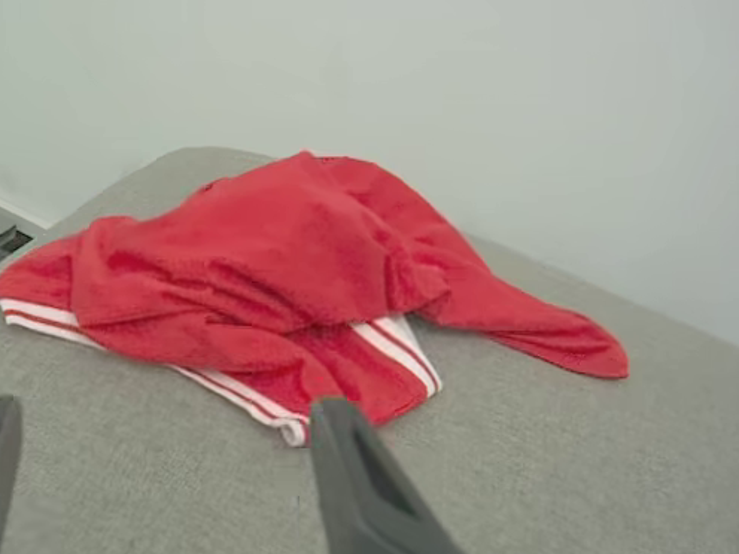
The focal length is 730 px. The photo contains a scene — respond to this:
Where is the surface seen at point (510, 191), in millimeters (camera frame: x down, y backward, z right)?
(-73, -707, 116)

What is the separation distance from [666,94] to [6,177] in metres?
0.674

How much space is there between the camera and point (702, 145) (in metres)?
0.662

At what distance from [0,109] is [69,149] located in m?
0.098

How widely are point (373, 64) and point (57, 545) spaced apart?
21.21 inches

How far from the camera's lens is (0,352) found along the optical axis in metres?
0.300

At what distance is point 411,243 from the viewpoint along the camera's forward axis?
412mm

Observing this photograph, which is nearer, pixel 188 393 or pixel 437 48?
pixel 188 393

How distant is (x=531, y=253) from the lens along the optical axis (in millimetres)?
724

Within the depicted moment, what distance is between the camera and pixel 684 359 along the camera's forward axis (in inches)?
18.83

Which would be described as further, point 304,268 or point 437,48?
point 437,48

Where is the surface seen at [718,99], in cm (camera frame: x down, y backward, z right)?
(-13.1, -64.5, 25.2)

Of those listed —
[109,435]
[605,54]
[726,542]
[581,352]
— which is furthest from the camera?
[605,54]

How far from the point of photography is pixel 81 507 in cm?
25.0

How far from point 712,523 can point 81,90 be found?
674 millimetres

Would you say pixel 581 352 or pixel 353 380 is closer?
pixel 353 380

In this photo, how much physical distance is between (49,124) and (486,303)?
58.3cm

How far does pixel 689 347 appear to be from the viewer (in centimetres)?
49.6

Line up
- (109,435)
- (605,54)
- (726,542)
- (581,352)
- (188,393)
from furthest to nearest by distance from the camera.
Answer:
(605,54), (581,352), (726,542), (188,393), (109,435)

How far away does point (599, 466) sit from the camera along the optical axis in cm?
35.8

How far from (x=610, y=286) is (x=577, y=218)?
0.070 meters

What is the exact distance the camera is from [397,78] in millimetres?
685

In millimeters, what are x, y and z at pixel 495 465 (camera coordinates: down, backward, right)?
(82, -335, 52)
